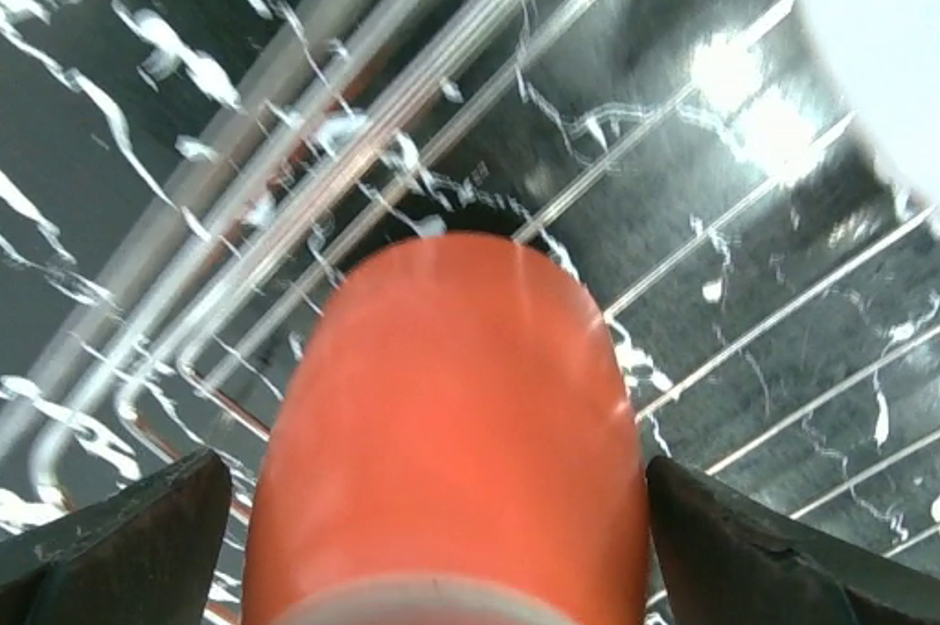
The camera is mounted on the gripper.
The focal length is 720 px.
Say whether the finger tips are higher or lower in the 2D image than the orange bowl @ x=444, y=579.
higher

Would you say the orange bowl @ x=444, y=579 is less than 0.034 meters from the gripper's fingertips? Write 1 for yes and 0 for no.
0

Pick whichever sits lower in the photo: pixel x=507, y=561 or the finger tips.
pixel x=507, y=561

